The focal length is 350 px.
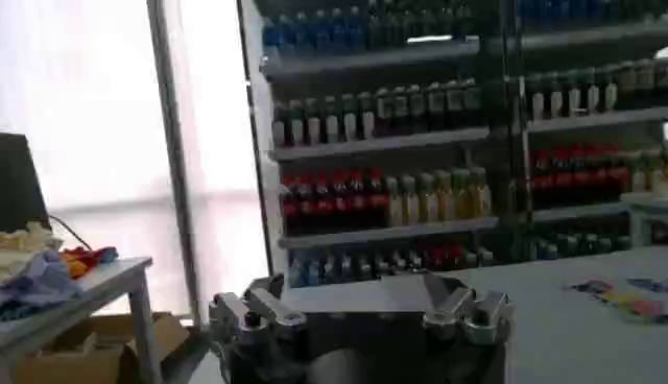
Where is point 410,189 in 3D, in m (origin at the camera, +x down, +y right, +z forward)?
(-0.029, 0.308, 1.403)

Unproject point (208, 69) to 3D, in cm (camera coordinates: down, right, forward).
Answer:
(-73.4, -73.3, 198.0)

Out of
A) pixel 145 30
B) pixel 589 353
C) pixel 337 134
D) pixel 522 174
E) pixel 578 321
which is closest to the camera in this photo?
pixel 589 353

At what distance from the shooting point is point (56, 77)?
6.559ft

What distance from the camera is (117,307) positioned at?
2143 millimetres

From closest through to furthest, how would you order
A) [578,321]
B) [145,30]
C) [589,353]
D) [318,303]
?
[589,353], [578,321], [318,303], [145,30]

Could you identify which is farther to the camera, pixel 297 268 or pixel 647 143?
pixel 647 143

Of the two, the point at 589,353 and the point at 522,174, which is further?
the point at 522,174

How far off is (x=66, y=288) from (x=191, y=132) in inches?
55.75

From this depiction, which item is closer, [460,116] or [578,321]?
[578,321]

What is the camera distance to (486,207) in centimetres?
138.9

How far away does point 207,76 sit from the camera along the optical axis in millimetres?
1983

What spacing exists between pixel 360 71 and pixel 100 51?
5.213 ft

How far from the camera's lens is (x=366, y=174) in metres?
1.48

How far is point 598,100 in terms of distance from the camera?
1.41 m

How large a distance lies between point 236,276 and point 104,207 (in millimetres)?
906

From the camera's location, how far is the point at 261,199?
1290mm

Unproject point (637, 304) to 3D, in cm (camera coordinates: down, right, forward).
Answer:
(14.2, 40.0, 45.3)

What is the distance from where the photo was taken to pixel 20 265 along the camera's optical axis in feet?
2.47

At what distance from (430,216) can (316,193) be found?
1.544 feet

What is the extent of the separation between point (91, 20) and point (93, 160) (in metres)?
0.80

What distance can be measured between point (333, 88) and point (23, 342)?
1.40 m

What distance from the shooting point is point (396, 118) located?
1.40 meters
